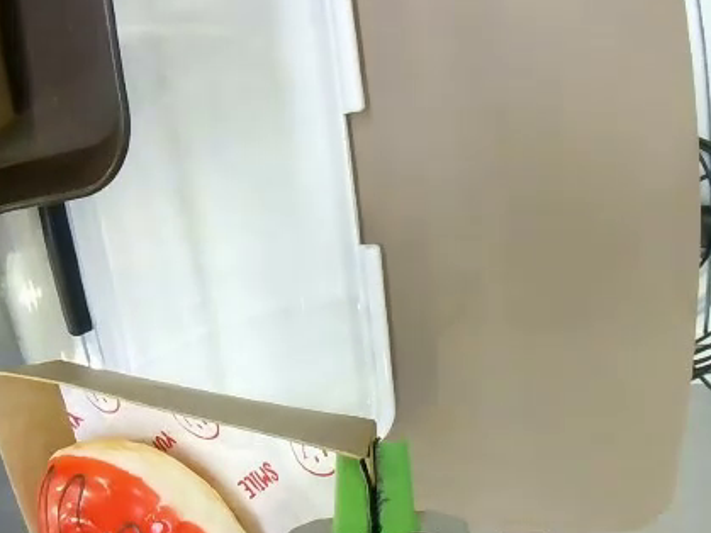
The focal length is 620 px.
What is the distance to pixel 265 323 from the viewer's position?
1.672 feet

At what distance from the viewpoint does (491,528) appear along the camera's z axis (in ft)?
1.75

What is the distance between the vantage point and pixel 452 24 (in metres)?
0.42

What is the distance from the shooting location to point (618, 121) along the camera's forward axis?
1.362 feet

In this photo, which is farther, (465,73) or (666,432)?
(666,432)

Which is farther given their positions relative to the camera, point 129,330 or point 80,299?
point 129,330

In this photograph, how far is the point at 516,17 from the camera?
40.9 centimetres

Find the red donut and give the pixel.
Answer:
(124, 527)

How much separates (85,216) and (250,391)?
0.22 metres

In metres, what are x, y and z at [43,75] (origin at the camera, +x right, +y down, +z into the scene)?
(-0.134, -0.085, 0.235)

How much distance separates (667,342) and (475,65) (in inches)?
10.36

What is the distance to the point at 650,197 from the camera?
1.396 feet

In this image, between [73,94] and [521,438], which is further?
[521,438]

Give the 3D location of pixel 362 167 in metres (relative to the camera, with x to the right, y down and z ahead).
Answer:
(0.006, -0.075, 0.463)

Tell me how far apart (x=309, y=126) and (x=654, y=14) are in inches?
10.72

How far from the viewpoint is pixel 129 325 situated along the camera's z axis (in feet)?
1.77

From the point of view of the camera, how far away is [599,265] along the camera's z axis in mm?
448

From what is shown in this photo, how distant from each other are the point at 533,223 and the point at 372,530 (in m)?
0.37
